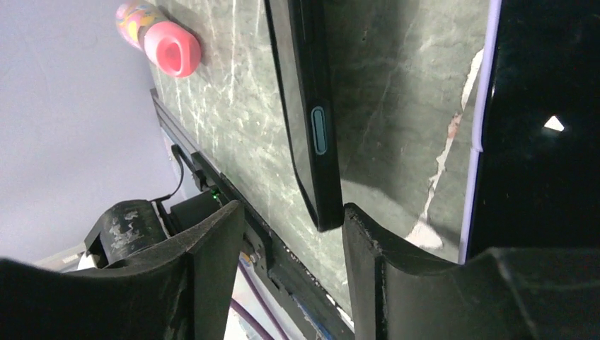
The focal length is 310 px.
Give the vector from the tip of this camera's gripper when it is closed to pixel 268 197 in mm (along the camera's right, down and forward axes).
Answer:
(-29, 8, 138)

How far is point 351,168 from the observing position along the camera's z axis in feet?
0.557

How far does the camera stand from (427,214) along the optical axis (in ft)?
0.454

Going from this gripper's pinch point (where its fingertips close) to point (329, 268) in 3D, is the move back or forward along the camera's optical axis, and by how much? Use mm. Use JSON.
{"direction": "forward", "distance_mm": 91}

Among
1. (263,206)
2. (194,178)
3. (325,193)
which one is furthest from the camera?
(194,178)

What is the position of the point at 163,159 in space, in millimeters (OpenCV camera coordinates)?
(-292, -18, 631)

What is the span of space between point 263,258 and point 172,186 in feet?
1.388

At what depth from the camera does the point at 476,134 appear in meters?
0.094

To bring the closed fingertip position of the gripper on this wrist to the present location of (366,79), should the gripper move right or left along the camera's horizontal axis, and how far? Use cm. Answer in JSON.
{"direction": "right", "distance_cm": 3.3}

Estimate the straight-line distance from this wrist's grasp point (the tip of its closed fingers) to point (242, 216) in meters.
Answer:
0.025

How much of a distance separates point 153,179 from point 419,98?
63.5 centimetres

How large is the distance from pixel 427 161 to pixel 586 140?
0.057m

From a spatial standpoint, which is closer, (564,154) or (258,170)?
(564,154)

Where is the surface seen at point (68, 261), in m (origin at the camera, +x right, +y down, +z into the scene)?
(-0.477, 0.187, 0.612)

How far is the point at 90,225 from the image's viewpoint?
60.7 centimetres

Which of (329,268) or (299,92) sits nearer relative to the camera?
(299,92)

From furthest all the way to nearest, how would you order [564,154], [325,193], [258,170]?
[258,170] > [325,193] > [564,154]

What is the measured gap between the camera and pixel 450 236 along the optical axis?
0.433 ft

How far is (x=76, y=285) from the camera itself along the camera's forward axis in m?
0.044

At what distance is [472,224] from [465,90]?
0.047 m

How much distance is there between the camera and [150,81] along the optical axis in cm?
53.9

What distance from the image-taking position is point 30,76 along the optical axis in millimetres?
434

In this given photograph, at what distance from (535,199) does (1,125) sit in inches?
24.52

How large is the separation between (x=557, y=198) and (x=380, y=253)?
0.167 ft

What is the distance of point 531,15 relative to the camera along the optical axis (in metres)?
0.072

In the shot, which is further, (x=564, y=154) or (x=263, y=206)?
(x=263, y=206)

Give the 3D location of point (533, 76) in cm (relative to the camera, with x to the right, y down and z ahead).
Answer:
(5.7, -2.3, 7.7)
